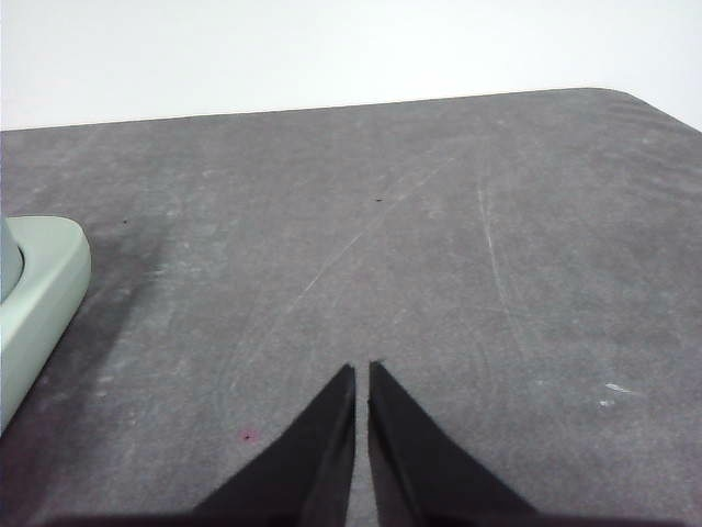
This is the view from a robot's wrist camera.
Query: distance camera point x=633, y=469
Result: 22.8 cm.
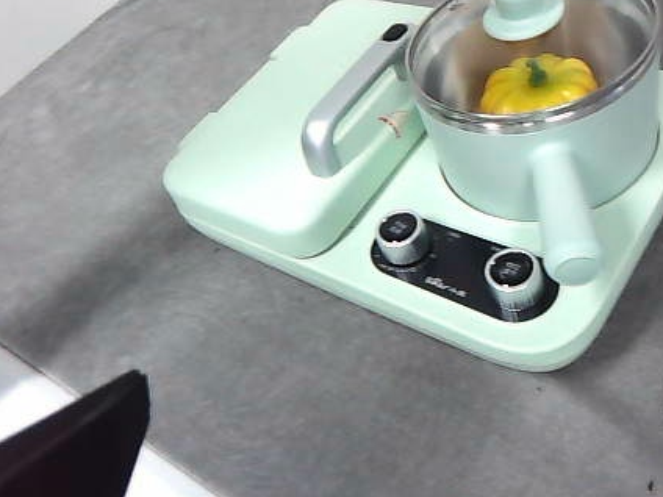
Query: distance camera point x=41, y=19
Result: 163.7 cm.
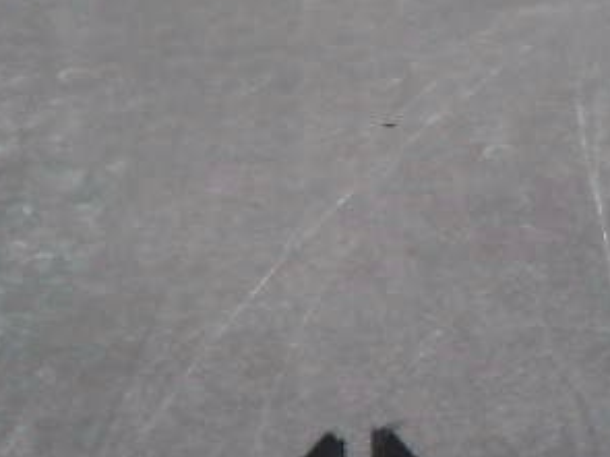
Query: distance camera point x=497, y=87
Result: 48.5 cm.
